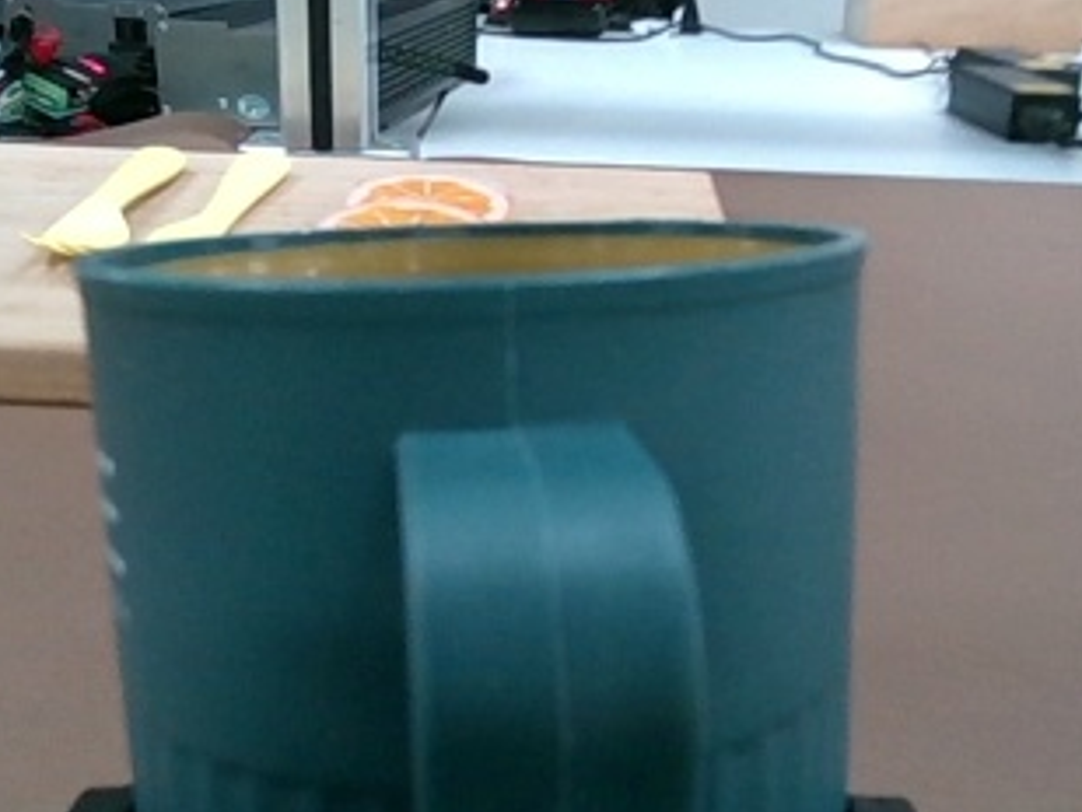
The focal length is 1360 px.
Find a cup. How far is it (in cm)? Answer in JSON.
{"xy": [481, 505], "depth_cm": 9.6}
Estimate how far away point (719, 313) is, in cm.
10.8
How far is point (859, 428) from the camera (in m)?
0.355
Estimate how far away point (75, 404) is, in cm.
35.4
